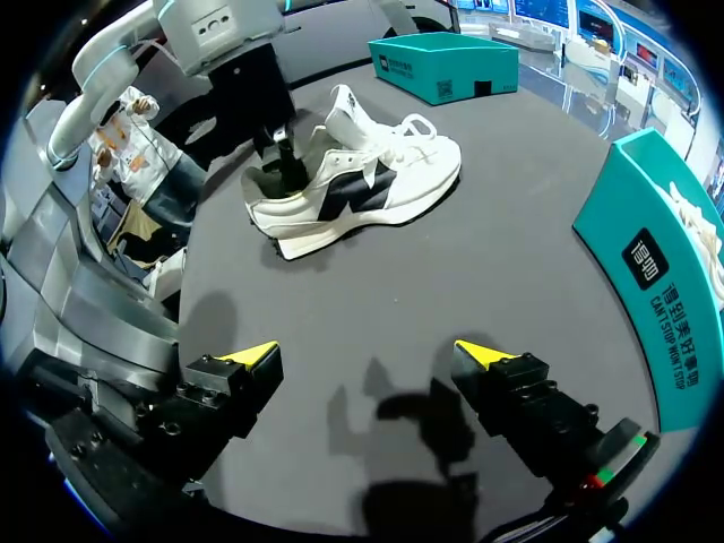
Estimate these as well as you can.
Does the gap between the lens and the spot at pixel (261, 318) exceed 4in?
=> Yes.
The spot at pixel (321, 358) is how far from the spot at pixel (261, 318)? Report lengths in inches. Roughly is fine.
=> 4in.
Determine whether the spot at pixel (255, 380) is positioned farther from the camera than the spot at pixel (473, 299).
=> No.
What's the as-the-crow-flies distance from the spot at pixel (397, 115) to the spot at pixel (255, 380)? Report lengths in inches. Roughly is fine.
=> 21in.
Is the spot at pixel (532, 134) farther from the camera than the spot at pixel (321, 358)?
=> Yes.
